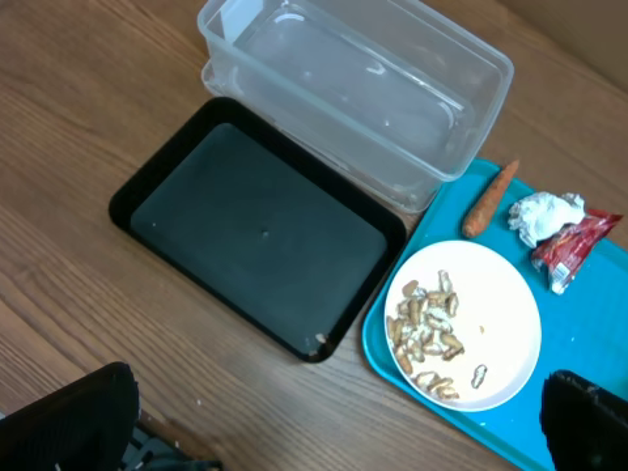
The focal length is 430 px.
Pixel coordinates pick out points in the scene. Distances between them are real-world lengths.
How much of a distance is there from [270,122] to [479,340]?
1.149 feet

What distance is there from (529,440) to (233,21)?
0.571 meters

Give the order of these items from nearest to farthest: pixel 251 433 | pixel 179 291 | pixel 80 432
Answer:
pixel 80 432
pixel 251 433
pixel 179 291

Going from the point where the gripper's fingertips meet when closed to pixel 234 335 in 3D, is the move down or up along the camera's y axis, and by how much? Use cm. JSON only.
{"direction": "down", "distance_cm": 6.9}

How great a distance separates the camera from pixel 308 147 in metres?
0.511

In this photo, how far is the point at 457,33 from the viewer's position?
0.475 m

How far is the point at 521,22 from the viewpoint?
0.631 meters

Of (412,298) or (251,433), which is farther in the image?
(412,298)

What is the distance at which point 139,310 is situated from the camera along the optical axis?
0.440 m

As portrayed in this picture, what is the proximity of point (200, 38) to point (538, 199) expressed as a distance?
1.520ft

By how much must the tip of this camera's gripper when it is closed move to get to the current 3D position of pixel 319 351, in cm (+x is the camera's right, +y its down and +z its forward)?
(0.2, 8.8, 35.5)

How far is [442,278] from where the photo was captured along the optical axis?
48.5 centimetres

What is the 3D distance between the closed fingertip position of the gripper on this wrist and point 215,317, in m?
0.372

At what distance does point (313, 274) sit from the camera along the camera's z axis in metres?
0.472

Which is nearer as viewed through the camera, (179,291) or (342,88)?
(179,291)

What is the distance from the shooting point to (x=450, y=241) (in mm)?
486

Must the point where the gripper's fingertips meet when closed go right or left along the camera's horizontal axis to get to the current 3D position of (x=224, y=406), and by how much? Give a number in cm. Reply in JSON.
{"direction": "left", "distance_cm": 9.3}

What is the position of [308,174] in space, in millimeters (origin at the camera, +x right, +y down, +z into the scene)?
(-6, -71, 502)

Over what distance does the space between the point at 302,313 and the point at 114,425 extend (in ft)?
1.227

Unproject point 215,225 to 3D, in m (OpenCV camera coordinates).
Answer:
(-0.107, -0.011, 0.474)

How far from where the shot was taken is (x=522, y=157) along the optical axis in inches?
22.07

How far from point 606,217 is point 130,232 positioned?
559 millimetres

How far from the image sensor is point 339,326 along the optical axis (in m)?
0.458

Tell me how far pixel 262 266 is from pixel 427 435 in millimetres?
252

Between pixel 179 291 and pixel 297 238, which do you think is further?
pixel 297 238

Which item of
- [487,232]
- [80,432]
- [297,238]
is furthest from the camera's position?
[487,232]

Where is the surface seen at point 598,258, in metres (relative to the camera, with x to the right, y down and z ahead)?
(0.372, 0.030, 0.529)
